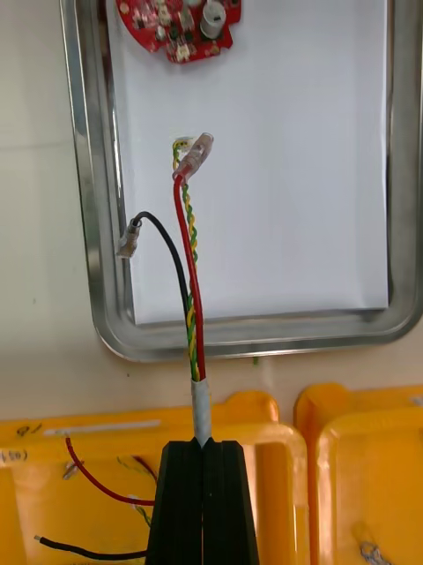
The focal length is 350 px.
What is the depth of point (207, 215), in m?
0.279
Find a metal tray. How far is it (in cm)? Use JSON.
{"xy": [95, 292], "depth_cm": 25.7}
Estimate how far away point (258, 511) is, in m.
0.324
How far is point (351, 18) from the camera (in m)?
0.260
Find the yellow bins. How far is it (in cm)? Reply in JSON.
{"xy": [264, 425], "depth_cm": 24.0}
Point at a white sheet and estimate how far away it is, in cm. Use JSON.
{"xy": [292, 176], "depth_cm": 27.6}
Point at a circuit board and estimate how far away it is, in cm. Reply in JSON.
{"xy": [181, 22], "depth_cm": 24.7}
